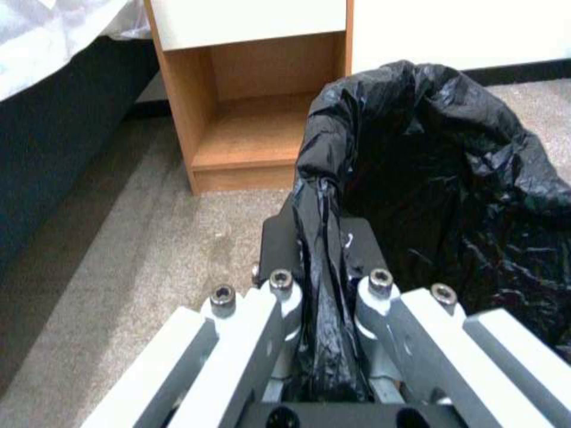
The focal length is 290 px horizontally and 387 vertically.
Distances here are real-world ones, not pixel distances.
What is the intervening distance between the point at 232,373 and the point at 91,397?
52.8 centimetres

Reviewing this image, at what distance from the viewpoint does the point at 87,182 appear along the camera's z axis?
0.848 meters

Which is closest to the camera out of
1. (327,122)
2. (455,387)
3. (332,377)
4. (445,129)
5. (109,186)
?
(455,387)

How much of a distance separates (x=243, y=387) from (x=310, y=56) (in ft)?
2.974

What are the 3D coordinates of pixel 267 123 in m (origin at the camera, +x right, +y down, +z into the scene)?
(-0.046, -0.190, 0.823)

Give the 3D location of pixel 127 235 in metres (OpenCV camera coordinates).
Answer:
(-0.376, 0.041, 0.692)

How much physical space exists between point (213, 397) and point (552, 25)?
4.122 ft

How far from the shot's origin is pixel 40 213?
416 mm

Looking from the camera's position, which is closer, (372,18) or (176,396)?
(176,396)

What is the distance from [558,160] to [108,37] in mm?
1064

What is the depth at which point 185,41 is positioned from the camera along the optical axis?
0.576 m

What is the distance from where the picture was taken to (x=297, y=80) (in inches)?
36.26

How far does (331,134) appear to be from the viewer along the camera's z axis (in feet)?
0.440

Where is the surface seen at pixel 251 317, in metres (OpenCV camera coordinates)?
(-0.009, 0.022, 0.081)

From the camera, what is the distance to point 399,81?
0.163 metres

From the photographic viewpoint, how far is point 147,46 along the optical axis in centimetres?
72.4

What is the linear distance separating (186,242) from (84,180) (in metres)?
0.434

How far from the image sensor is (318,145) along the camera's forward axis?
129 mm

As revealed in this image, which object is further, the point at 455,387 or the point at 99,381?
the point at 99,381

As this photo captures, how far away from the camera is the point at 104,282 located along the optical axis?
1.985 feet

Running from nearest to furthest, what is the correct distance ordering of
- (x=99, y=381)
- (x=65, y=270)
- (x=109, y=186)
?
(x=99, y=381) → (x=65, y=270) → (x=109, y=186)

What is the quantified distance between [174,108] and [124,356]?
39.6cm

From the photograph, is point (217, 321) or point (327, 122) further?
point (327, 122)
